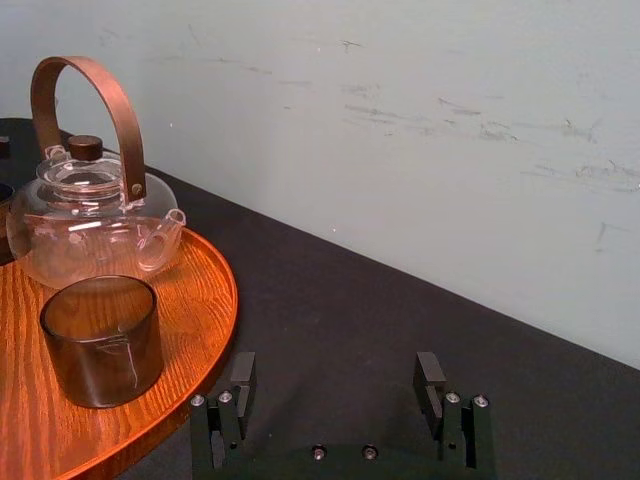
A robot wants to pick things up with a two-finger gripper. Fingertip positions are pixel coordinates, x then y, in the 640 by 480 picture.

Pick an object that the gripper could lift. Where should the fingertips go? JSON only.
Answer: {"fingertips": [[27, 360], [175, 323]]}

